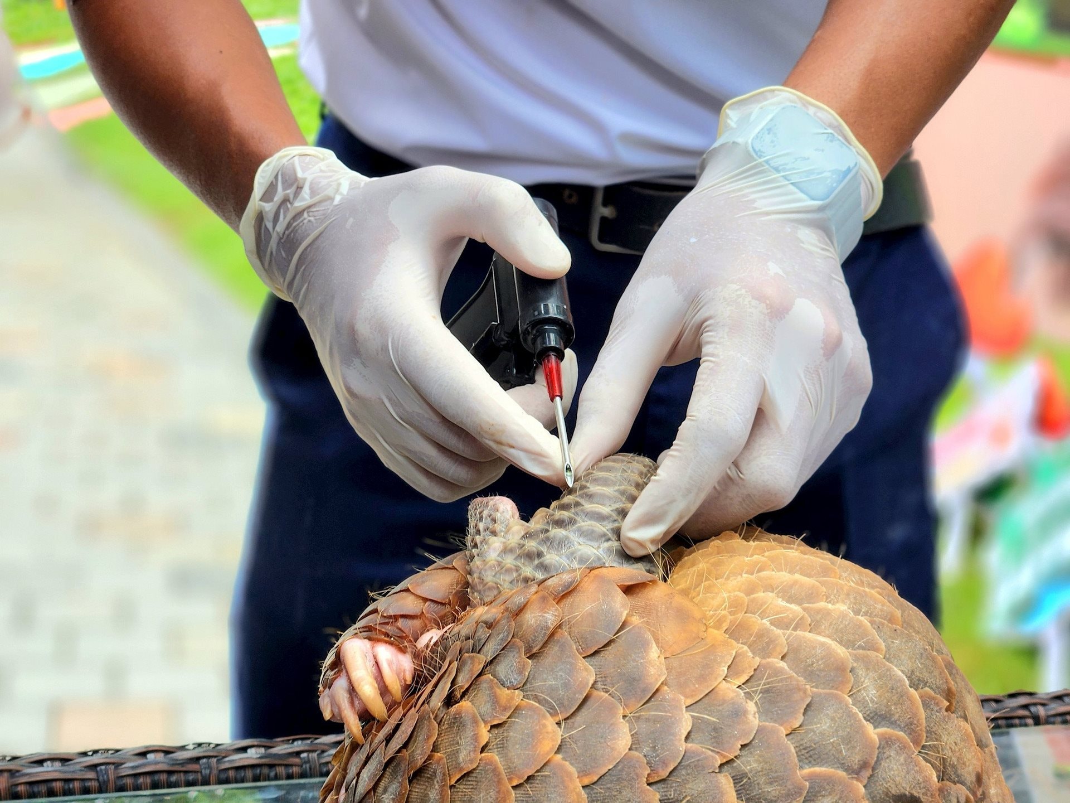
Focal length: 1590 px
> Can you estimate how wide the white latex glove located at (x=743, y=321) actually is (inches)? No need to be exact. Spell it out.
Four inches
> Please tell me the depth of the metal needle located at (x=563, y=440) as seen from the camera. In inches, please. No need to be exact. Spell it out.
Twenty-seven inches
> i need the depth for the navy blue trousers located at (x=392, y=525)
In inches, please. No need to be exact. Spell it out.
Thirty-five inches
